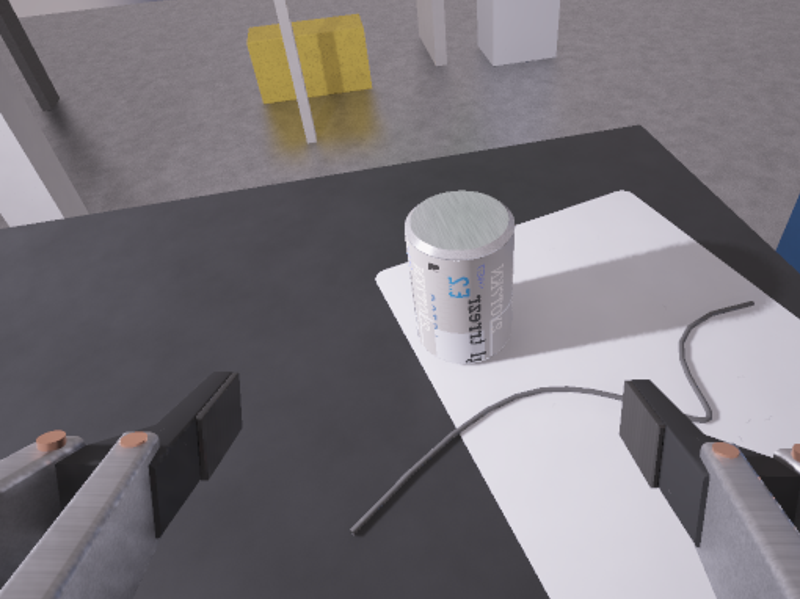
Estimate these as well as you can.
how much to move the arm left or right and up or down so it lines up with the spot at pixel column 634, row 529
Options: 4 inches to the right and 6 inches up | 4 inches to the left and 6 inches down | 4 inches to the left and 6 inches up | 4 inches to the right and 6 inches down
4 inches to the right and 6 inches down
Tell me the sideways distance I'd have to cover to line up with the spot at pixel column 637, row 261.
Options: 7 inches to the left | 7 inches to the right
7 inches to the right
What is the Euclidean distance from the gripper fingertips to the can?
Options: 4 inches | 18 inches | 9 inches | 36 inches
9 inches
